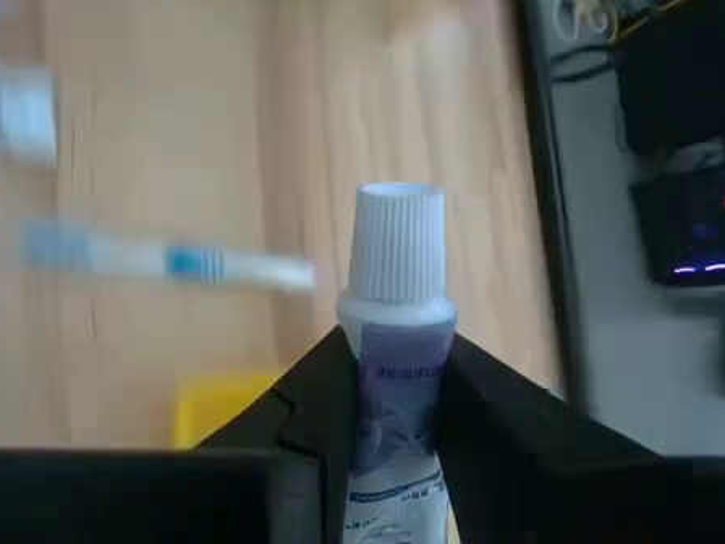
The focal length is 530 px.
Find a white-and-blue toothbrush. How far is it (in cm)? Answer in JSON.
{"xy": [67, 246], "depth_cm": 25.1}
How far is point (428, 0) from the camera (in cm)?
42.6
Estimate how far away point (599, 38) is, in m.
2.248
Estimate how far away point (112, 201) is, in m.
0.266
